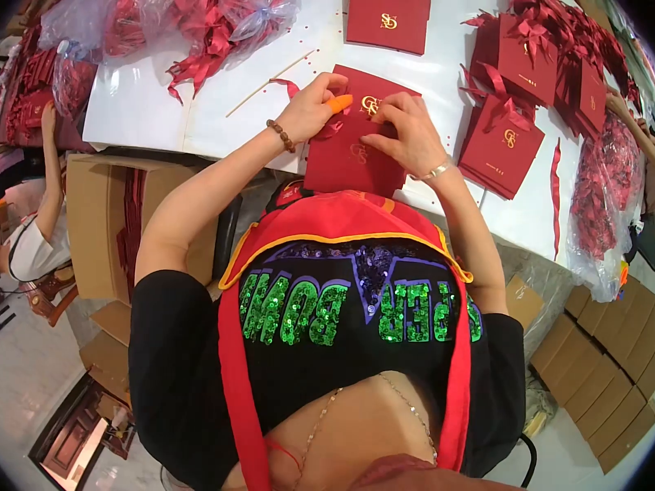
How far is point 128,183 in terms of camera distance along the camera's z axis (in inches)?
24.56

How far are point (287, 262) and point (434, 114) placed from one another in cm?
38.9

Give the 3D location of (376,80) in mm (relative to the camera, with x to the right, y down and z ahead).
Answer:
(76, -249, 317)

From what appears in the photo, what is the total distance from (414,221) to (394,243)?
0.12m

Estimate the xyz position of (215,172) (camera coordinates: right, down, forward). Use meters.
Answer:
(-0.124, -0.081, 0.252)

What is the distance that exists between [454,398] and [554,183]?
0.56 m

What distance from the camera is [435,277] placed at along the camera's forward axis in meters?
0.18

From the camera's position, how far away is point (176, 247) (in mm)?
242

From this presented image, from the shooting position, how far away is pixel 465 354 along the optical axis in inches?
6.00

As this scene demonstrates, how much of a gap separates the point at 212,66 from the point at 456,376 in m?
0.55

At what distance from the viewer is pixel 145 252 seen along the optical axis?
0.23 metres

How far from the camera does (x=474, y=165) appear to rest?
1.226 ft

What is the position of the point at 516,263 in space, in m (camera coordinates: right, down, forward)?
(1.481, 0.133, 1.566)

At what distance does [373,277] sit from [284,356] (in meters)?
0.09

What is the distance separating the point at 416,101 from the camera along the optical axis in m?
0.26

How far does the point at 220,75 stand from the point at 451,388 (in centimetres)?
54.0

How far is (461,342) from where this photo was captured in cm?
15.4

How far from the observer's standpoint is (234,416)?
0.13 meters
